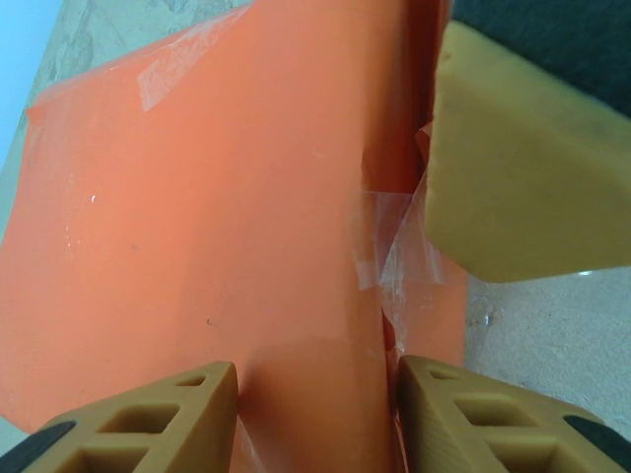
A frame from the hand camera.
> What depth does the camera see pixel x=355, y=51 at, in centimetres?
8.6 cm
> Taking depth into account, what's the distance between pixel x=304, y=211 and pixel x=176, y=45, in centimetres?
8.6 cm
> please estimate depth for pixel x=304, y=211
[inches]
3.4 in
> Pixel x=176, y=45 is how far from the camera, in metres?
0.131 m
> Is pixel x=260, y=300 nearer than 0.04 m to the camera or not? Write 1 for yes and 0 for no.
0
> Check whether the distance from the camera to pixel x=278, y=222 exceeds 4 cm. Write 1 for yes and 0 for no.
1
